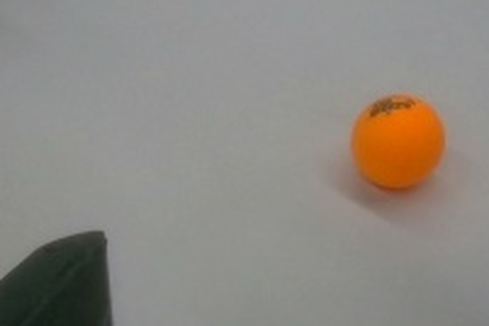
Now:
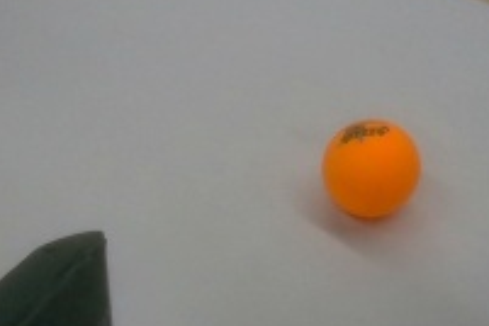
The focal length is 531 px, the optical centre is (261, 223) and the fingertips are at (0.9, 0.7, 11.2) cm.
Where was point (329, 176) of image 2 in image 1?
[358, 149]
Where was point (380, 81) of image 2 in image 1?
[404, 62]
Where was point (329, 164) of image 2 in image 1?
[358, 137]
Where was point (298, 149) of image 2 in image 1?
[326, 126]
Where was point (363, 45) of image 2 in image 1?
[387, 27]
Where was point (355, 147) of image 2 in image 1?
[382, 120]
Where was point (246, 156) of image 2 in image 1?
[277, 135]
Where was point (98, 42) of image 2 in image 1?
[132, 34]
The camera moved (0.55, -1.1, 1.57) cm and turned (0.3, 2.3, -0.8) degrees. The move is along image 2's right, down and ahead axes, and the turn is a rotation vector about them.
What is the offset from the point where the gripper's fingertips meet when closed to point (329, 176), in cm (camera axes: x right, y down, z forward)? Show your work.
In image 1: (358, 149)
Lens distortion: small
Without the rotation = (358, 149) rotated by (-0.3, -2.3, 0.8) degrees = (337, 154)
Shift in y = 154 − 176 = -22 px
Pixels from centre = 154 − 223 = -69 px
Depth = (focal length × move down − pixels from centre × move ahead) ÷ shift = (531 × (-1.1) − (-69) × 1.57) ÷ (-22) = (-584.1 − (-108.33)) ÷ (-22) = -475.77 ÷ (-22) = 21.6 cm
Right of the camera = (x − centre x) × depth ÷ focal length = (329 − 261) × 21.6 ÷ 531 = 2.8 cm
Down from the camera = (y − centre y) × depth ÷ focal length = (176 − 223) × 21.6 ÷ 531 = -1.9 cm
Offset = (right, down, depth) − fingertips = (2.8, -1.9, 21.6) − (0.9, 0.7, 11.2) = (1.9, -2.6, 10.4) cm
Between the fingers? no
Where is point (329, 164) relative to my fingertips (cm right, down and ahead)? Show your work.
In image 1: (358, 137)
Lens distortion: small
Without the rotation = (358, 137) rotated by (-0.3, -2.3, 0.8) degrees = (337, 142)
Shift in y = 142 − 164 = -22 px
Pixels from centre = 142 − 223 = -81 px
Depth = (focal length × move down − pixels from centre × move ahead) ÷ shift = (531 × (-1.1) − (-81) × 1.57) ÷ (-22) = (-584.1 − (-127.17)) ÷ (-22) = -456.93 ÷ (-22) = 20.8 cm
Right of the camera = (x − centre x) × depth ÷ focal length = (329 − 261) × 20.8 ÷ 531 = 2.7 cm
Down from the camera = (y − centre y) × depth ÷ focal length = (164 − 223) × 20.8 ÷ 531 = -2.3 cm
Offset = (right, down, depth) − fingertips = (2.7, -2.3, 20.8) − (0.9, 0.7, 11.2) = (1.8, -3.0, 9.6) cm
Between the fingers? no
